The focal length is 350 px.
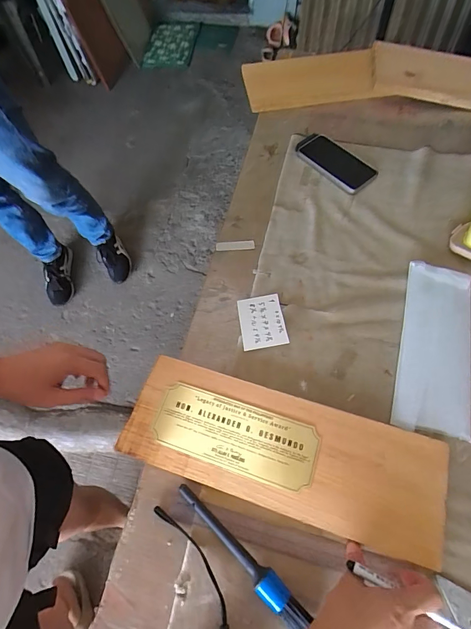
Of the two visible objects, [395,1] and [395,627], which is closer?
[395,627]

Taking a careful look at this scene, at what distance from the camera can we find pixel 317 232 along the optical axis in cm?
65.2

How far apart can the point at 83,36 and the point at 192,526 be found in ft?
7.83

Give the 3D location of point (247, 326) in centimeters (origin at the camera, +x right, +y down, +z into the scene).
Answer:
(2.0, 2.0, 56.6)

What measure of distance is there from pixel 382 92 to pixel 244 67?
33.2 centimetres

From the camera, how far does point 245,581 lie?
16.64 inches

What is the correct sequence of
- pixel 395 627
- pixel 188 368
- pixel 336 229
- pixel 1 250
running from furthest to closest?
pixel 1 250, pixel 336 229, pixel 188 368, pixel 395 627

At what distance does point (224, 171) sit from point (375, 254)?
4.328 feet

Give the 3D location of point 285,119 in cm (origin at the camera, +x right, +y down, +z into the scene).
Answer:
(11.1, -43.4, 78.9)

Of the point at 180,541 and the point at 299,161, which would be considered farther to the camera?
the point at 299,161

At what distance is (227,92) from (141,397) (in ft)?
6.43

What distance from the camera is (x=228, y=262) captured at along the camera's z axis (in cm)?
64.0

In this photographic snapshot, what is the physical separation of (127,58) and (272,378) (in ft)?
7.49

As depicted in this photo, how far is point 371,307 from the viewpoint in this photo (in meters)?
0.58

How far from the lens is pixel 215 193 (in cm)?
166.4

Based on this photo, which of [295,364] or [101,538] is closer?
[295,364]

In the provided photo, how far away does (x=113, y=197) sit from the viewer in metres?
1.81

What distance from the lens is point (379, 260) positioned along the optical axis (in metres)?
0.62

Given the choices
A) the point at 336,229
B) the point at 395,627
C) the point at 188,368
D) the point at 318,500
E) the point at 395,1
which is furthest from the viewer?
the point at 395,1

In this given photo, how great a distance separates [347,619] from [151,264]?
138.7cm

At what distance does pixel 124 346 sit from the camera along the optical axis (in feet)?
4.56

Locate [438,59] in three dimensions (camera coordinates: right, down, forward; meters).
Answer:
(0.437, -0.551, 0.764)

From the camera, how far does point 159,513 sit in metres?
0.46
